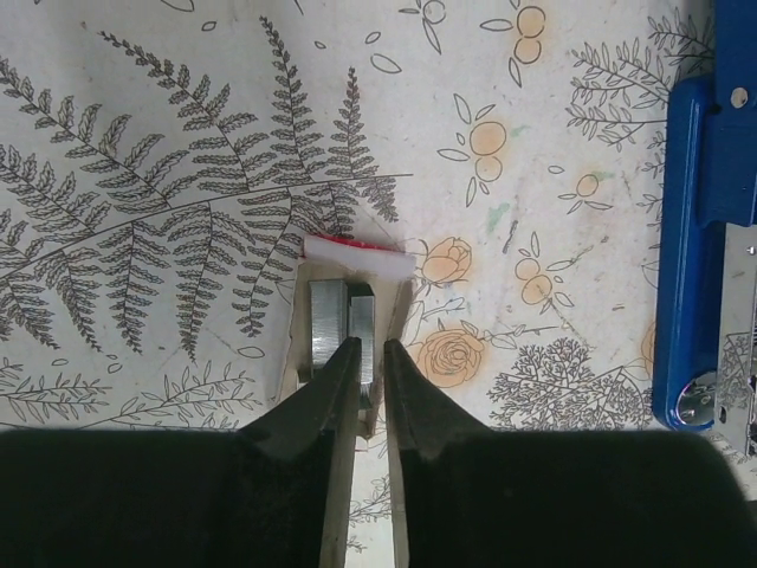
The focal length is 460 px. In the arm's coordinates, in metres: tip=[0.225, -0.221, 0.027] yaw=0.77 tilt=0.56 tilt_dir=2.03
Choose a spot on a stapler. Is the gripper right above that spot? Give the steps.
Stapler: pixel (703, 378)
Spot straight below the gripper: (365, 336)
Offset right in the picture ≈ 0.146 m
Offset up in the picture ≈ -0.033 m
Picture right, in the arm's axes = (cos(yaw), sin(yaw)) = (cos(0.77), sin(0.77)) = (0.718, 0.696)
Picture up, in the arm's axes = (-sin(yaw), cos(yaw)) = (-0.696, 0.718)
Move = offset right × picture right + offset up × picture up = 0.146 × (0.718, 0.696) + (-0.033) × (-0.696, 0.718) = (0.128, 0.078) m
Target = tip + move = (0.225, -0.221) + (0.128, 0.078) = (0.353, -0.143) m
Length of the move = √(0.128² + 0.078²) = 0.150 m
Lined up (within 0.02 m)? 0.150 ≥ 0.02, so no
